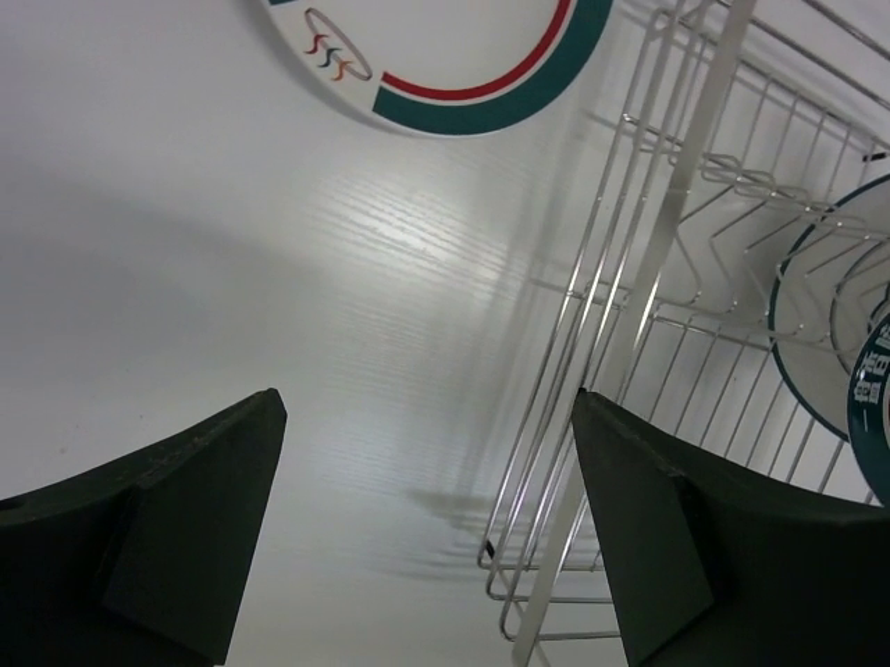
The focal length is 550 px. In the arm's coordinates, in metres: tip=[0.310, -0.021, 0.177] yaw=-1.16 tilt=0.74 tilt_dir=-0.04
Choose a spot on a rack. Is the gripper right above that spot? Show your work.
Rack: pixel (730, 160)
Where the gripper would land: (323, 307)
Gap right in the image ≈ 0.287 m
Gap up in the image ≈ 0.087 m
Image right, in the arm's axes = (cos(yaw), sin(yaw)) = (cos(-1.16), sin(-1.16)) = (0.399, -0.917)
Image up, in the arm's axes = (-sin(yaw), cos(yaw)) = (0.917, 0.399)
Move = gap right * image right + gap up * image up = 0.287 * (0.399, -0.917) + 0.087 * (0.917, 0.399) = (0.194, -0.228) m
New position = tip + move = (0.310, -0.021) + (0.194, -0.228) = (0.504, -0.249) m
Distance to move = sqrt(0.194^2 + (-0.228)^2) = 0.299 m
Lined up (within 0.02 m)? 0.299 >= 0.02, so no
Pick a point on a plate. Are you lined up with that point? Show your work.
Plate: pixel (452, 68)
Where the gripper would land: (323, 307)
Gap right in the image ≈ 0.074 m
Gap up in the image ≈ 0.128 m
Image right, in the arm's axes = (cos(yaw), sin(yaw)) = (cos(-1.16), sin(-1.16)) = (0.399, -0.917)
Image up, in the arm's axes = (-sin(yaw), cos(yaw)) = (0.917, 0.399)
Move = gap right * image right + gap up * image up = 0.074 * (0.399, -0.917) + 0.128 * (0.917, 0.399) = (0.147, -0.017) m
New position = tip + move = (0.310, -0.021) + (0.147, -0.017) = (0.457, -0.038) m
Distance to move = sqrt(0.147^2 + (-0.017)^2) = 0.148 m
Lined up (within 0.02 m)? 0.148 >= 0.02, so no
